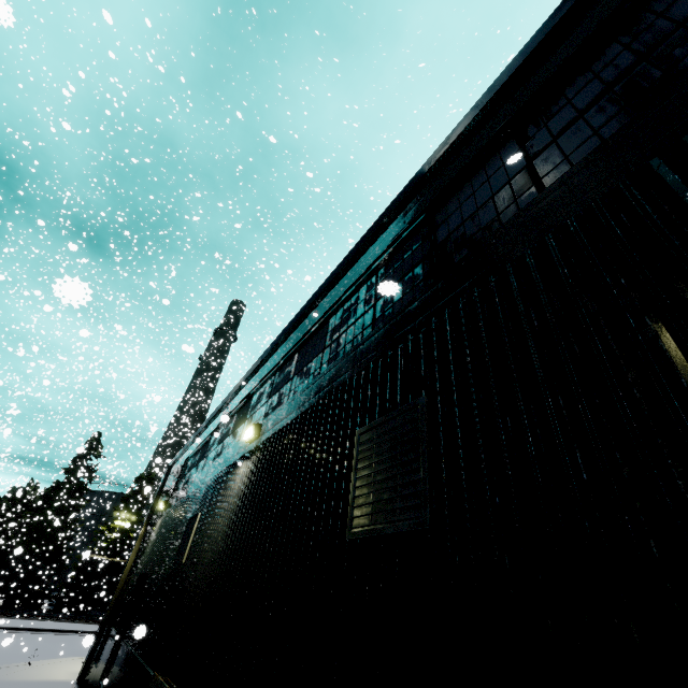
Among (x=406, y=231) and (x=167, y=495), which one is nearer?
(x=406, y=231)

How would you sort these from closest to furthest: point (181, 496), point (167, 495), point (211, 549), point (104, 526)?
point (211, 549), point (181, 496), point (167, 495), point (104, 526)

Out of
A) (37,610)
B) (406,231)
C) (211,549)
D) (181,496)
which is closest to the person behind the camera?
(406,231)

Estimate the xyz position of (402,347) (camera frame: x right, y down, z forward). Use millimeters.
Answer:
(606, 39, 3559)

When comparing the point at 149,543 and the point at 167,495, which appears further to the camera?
the point at 167,495

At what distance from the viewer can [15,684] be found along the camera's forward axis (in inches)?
441

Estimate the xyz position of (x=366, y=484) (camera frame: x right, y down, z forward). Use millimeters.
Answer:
(197, 1252, 3070)

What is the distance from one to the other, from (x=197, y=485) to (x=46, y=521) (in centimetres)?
4882

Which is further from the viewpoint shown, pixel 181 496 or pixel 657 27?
pixel 181 496

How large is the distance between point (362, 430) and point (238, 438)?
604cm

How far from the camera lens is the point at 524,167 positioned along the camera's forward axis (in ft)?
11.0

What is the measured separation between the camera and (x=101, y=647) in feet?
40.7

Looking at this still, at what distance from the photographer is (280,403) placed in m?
6.84

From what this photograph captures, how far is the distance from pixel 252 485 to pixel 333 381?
254cm

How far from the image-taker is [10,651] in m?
17.0

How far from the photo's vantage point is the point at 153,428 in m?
9.90

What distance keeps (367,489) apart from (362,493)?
0.07 m

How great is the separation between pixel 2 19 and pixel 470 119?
4472mm

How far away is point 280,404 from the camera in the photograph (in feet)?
22.3

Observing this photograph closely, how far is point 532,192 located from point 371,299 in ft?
8.30

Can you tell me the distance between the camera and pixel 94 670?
1130cm

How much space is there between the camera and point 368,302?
521cm

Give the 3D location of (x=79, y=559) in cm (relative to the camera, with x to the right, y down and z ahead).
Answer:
(-3084, 2508, 4003)
